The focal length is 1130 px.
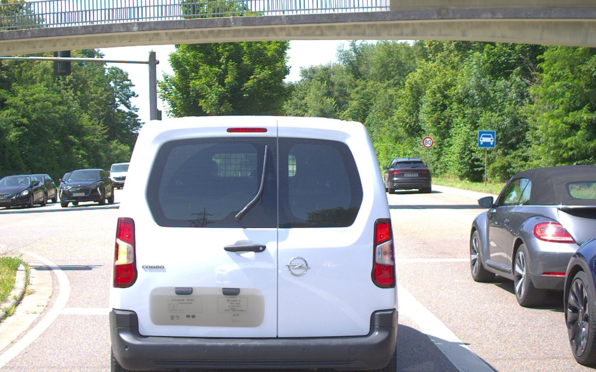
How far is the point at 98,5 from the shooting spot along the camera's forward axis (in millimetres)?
38812

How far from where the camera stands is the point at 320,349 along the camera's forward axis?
652 cm

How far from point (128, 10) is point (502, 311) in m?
28.7

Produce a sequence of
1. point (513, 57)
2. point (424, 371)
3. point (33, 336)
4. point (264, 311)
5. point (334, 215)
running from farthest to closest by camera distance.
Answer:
point (513, 57) > point (33, 336) > point (424, 371) > point (334, 215) > point (264, 311)

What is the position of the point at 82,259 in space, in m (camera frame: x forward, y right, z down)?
(18.05, -3.44, 1.16)

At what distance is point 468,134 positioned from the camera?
68.6 m

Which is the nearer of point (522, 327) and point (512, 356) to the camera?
point (512, 356)

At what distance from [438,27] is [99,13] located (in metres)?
11.6

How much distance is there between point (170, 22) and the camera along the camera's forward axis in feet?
125

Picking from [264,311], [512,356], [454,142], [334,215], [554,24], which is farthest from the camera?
[454,142]

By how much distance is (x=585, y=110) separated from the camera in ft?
150

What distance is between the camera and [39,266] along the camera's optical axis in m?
16.3

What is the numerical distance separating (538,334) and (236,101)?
39.2 metres

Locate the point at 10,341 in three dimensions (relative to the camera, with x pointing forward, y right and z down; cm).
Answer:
(969, -247, 132)

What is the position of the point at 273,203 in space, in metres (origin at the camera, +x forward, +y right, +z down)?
(6.59, -0.14, 0.10)

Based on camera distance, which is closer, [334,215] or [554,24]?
[334,215]

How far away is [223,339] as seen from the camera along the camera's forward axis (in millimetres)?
6589

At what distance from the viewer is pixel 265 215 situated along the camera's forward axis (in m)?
6.62

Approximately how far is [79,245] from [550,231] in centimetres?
1170

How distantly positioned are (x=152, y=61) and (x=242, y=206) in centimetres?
3455

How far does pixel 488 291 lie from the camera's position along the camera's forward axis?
1356 cm

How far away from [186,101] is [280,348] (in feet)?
144

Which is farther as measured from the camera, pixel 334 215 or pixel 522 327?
pixel 522 327
